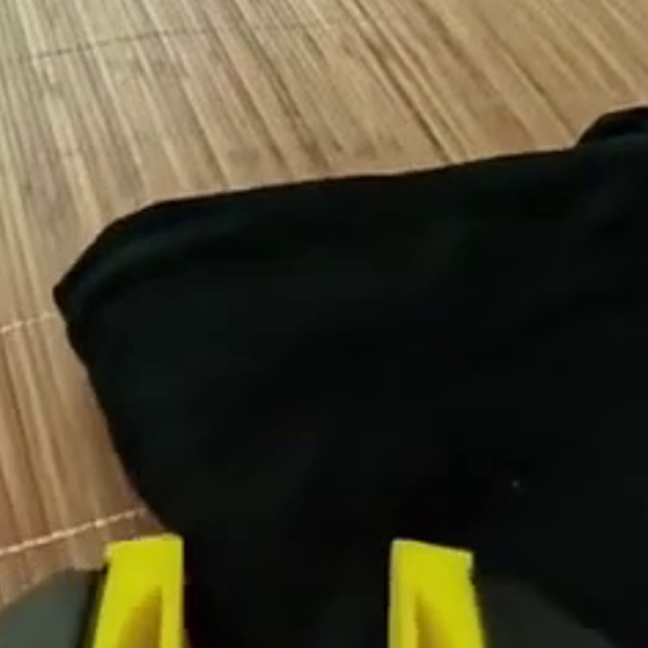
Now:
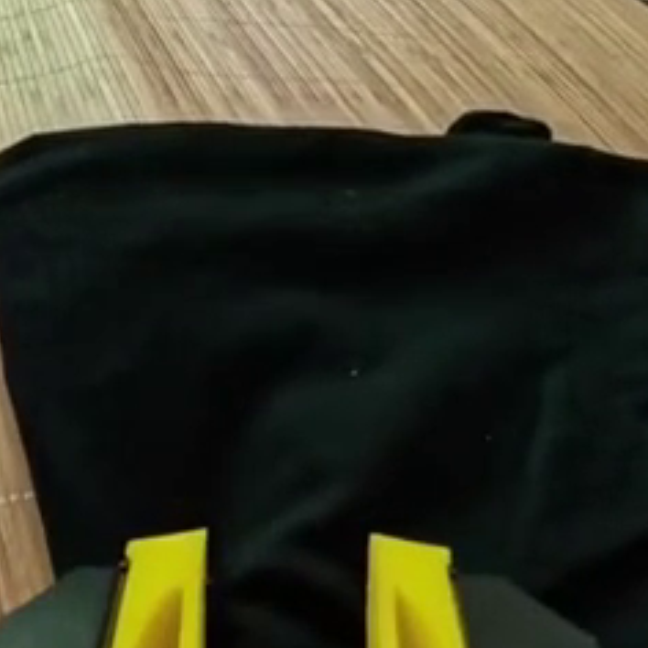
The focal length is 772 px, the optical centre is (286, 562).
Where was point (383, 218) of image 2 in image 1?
moved
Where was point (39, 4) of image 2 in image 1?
out of view
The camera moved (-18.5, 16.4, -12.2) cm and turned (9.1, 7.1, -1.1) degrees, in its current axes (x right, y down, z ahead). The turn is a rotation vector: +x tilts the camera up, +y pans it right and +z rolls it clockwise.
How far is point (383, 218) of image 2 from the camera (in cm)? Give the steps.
Match in image 1: it moved, so can't triangulate
Depth by eye ≈ 28.0 cm
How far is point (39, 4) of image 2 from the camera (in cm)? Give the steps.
Match in image 1: out of view, so can't triangulate
Depth by eye ≈ 36.6 cm
